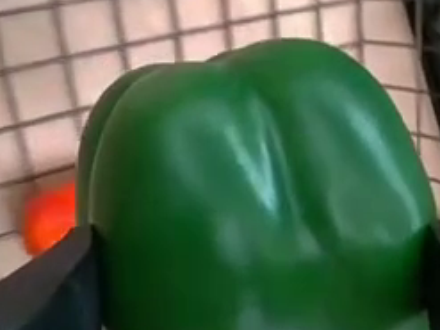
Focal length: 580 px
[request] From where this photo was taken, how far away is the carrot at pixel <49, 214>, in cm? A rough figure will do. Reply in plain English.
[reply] The camera is separated from the carrot at pixel <49, 214> by 25 cm.
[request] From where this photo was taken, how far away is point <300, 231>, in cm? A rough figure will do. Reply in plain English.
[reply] The camera is separated from point <300, 231> by 10 cm.
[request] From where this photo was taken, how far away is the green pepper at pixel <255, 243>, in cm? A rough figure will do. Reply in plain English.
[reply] The camera is separated from the green pepper at pixel <255, 243> by 9 cm.
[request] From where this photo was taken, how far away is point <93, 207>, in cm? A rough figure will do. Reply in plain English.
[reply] The camera is separated from point <93, 207> by 11 cm.
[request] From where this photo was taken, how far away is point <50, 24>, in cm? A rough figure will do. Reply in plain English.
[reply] The camera is separated from point <50, 24> by 26 cm.
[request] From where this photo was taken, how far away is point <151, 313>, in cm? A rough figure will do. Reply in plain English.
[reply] The camera is separated from point <151, 313> by 10 cm.
